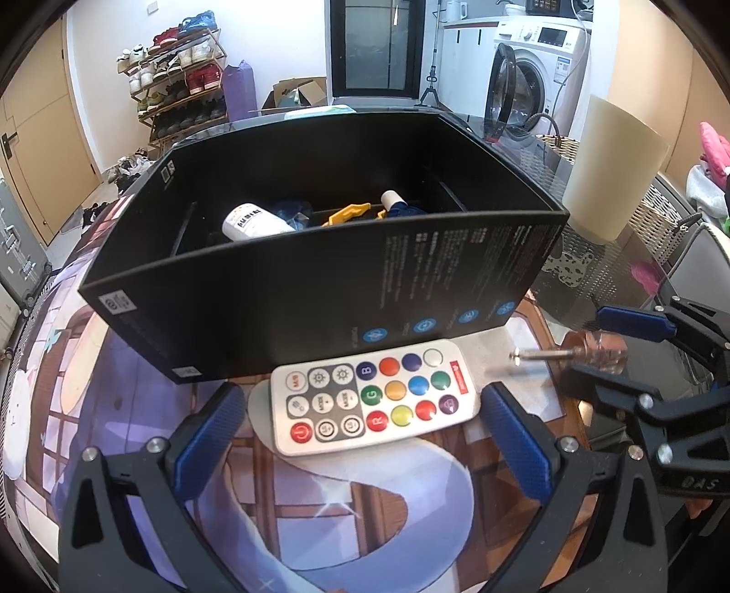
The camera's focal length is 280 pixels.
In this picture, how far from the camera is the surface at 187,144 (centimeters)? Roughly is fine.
12 centimeters
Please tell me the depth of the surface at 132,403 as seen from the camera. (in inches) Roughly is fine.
4 inches
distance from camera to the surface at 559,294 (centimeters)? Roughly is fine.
15 centimeters
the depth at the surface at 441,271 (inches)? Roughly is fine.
3 inches
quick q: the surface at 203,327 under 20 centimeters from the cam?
yes
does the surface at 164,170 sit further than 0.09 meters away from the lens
yes
